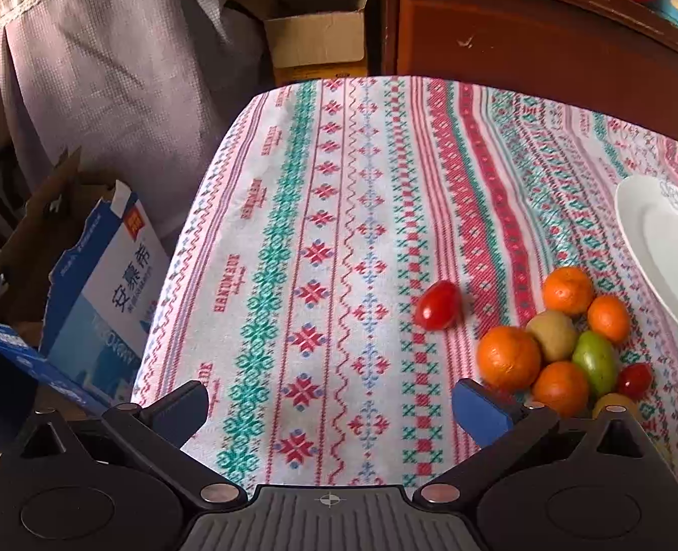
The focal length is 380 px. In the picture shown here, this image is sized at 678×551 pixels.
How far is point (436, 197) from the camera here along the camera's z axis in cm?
25.4

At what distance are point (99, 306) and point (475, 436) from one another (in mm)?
404

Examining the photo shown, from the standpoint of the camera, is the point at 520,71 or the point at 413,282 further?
the point at 520,71

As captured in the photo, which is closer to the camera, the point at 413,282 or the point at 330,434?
the point at 330,434

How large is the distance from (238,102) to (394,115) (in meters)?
0.245

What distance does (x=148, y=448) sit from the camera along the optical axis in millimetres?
70

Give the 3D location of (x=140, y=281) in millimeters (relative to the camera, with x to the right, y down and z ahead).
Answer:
(-258, 5, 444)

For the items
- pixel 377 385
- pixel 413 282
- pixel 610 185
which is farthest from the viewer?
pixel 610 185

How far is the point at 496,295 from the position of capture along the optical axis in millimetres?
203

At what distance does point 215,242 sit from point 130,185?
0.317m

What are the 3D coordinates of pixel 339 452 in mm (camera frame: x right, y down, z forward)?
(0, 78, 154)

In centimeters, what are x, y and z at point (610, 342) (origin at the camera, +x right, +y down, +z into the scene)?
(14.5, 3.4, 16.1)

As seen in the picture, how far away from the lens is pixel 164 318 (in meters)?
0.198

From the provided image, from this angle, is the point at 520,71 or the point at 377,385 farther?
the point at 520,71

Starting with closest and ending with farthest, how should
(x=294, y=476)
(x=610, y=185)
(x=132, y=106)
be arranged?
(x=294, y=476) → (x=610, y=185) → (x=132, y=106)

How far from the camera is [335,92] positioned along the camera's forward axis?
0.328m

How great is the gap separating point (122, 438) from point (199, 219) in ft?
0.653

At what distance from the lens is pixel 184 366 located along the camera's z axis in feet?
0.582

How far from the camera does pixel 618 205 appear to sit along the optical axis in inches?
9.30

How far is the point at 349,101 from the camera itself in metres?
0.324

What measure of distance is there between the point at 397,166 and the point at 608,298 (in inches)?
6.99

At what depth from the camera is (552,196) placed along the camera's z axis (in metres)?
0.258

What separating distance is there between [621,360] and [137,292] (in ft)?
1.658
